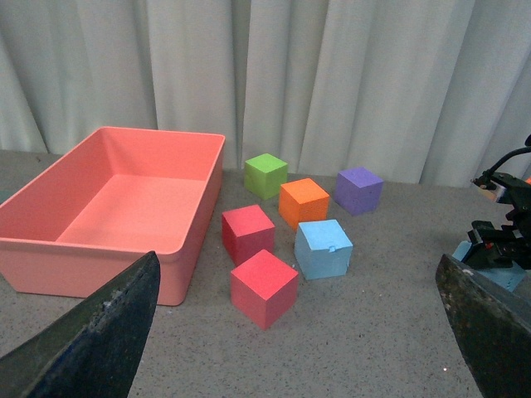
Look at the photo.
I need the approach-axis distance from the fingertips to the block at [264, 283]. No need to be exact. Approx. 20 centimetres
